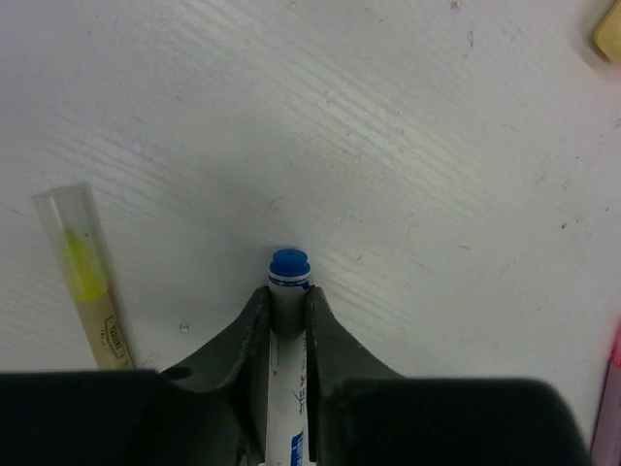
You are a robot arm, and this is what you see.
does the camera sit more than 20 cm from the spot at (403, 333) no
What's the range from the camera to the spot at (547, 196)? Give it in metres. 0.157
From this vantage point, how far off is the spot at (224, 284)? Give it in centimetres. 14.7
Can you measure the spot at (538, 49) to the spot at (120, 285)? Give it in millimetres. 178
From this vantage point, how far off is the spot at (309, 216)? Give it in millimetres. 144
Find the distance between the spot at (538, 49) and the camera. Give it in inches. 5.4
